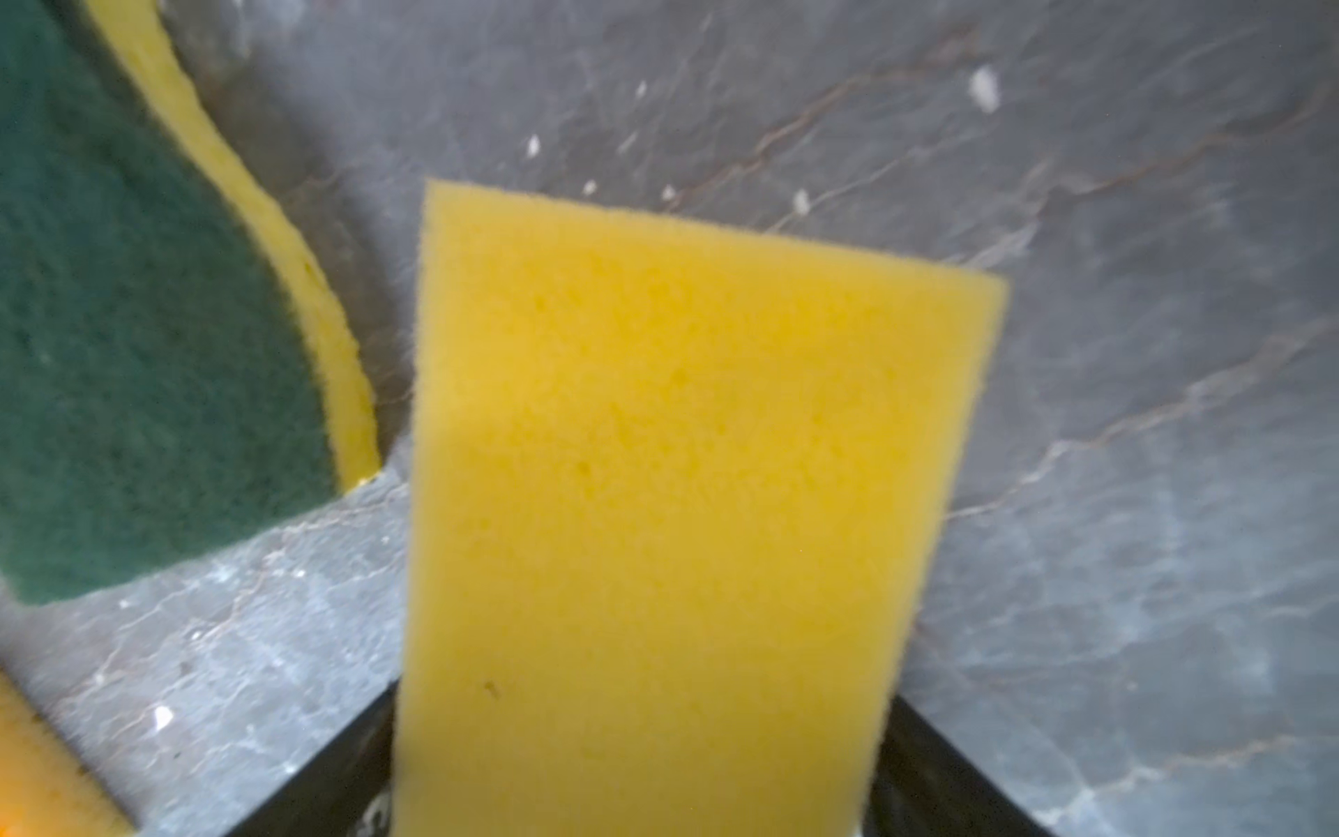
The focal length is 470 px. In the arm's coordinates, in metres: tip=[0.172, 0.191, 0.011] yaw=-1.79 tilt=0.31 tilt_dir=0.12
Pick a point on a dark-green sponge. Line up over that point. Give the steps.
Dark-green sponge: at (164, 405)
Where the gripper would land: (637, 668)
Gap right in the image ≈ -0.072 m
Gap up in the image ≈ 0.056 m
Image right, in the arm's axes = (cos(yaw), sin(yaw)) = (cos(-1.79), sin(-1.79)) = (-0.217, -0.976)
Image up, in the arm's axes = (-sin(yaw), cos(yaw)) = (0.976, -0.217)
Move = gap right · image right + gap up · image up = -0.072 · (-0.217, -0.976) + 0.056 · (0.976, -0.217) = (0.070, 0.058) m
Target = tip + move = (0.172, 0.191) + (0.070, 0.058) = (0.242, 0.249) m
Distance to move = √(0.070² + 0.058²) = 0.091 m
Already lined up (within 0.02 m)? 0.091 ≥ 0.02, so no
